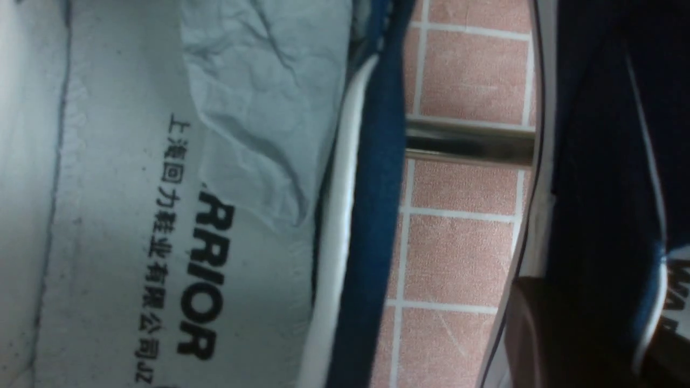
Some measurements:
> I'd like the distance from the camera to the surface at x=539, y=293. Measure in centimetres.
10.7
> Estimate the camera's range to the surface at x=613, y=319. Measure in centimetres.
9.6
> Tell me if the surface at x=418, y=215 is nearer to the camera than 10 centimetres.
no
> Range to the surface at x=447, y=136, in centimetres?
13.7
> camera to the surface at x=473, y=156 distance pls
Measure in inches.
5.5
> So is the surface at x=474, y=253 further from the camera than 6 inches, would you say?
yes
